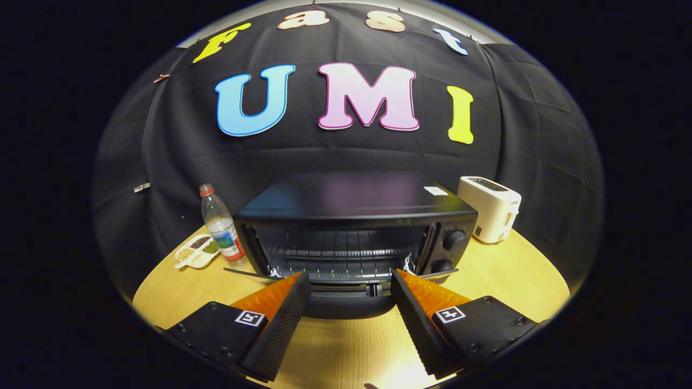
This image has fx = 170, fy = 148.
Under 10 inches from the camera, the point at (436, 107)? No
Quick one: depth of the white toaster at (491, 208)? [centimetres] I'd say 35.6 centimetres.
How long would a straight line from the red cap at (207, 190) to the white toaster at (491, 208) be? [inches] That's roughly 26.4 inches.
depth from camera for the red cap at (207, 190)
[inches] Somewhere near 10.0 inches.
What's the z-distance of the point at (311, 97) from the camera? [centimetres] The depth is 49.3 centimetres.
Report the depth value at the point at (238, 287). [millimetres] It's about 256 millimetres away.
